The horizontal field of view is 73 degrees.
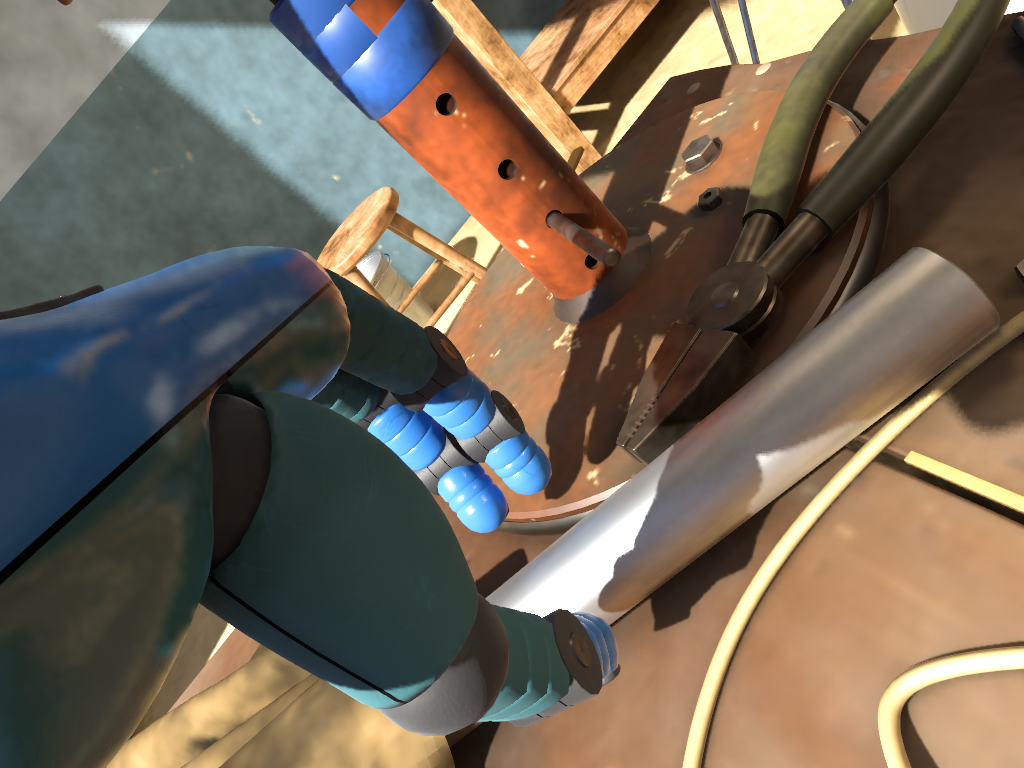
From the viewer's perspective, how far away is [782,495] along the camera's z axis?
0.569 ft

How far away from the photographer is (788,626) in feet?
0.503

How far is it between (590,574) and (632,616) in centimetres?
2.2

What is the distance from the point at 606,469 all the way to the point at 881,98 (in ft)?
0.522

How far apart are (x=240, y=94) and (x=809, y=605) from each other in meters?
2.376

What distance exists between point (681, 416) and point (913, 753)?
0.287ft

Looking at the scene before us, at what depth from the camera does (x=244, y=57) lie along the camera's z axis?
211.6 centimetres

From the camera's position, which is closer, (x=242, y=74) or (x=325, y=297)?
(x=325, y=297)

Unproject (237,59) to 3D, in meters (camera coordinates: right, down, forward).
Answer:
(-0.834, -0.986, 2.110)

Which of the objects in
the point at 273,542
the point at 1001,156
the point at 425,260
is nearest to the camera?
the point at 273,542

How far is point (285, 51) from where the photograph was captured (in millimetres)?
2157

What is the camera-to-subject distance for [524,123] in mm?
229

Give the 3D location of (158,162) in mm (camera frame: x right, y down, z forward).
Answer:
(-1069, -670, 2100)

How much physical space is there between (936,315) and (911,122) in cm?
6.8

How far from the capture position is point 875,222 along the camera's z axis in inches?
7.63

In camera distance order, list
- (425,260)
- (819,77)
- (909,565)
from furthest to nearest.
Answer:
1. (425,260)
2. (819,77)
3. (909,565)

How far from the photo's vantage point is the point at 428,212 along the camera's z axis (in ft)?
8.157

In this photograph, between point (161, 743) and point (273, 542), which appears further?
point (161, 743)

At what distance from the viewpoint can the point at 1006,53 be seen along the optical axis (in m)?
0.208

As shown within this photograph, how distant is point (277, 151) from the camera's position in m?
2.227

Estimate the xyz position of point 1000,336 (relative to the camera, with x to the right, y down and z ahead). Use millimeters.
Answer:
(108, -11, 154)

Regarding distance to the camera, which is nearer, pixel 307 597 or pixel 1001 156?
pixel 307 597

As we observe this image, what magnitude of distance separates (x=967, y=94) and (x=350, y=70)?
0.185 meters
